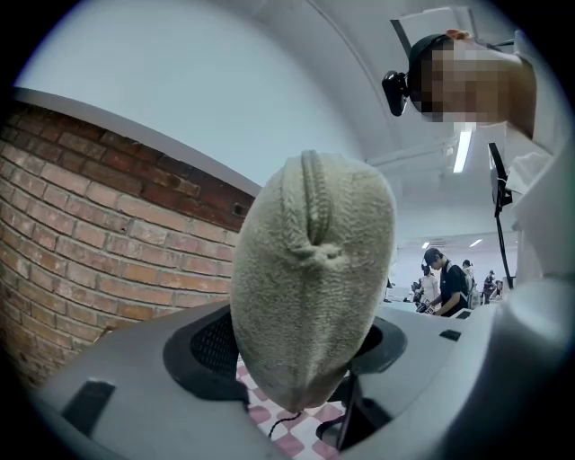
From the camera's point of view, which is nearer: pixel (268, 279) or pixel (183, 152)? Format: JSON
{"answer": "pixel (268, 279)"}

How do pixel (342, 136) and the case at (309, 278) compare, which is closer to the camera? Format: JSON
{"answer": "case at (309, 278)"}

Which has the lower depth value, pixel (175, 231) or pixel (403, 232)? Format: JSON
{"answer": "pixel (175, 231)"}

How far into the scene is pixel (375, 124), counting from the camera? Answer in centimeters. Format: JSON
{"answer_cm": 107.6}

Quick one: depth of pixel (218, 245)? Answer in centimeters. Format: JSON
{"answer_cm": 44.5}

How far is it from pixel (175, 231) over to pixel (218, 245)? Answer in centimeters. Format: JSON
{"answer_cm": 15.0}

